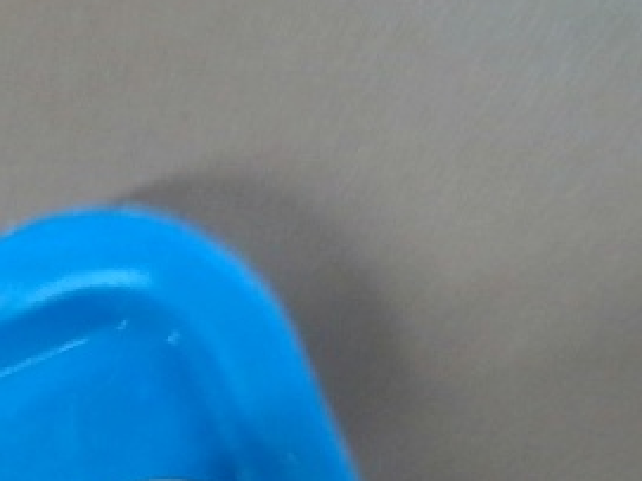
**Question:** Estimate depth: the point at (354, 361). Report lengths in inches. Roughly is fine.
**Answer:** roughly 8 in

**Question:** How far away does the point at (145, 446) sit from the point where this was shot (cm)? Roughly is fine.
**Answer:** roughly 19 cm

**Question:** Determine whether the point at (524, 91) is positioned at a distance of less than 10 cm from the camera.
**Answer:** no

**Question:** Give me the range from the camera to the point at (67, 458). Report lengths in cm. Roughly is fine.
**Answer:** roughly 19 cm

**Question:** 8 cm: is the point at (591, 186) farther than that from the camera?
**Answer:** yes

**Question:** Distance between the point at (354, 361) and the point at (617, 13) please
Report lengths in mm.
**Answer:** roughly 85 mm

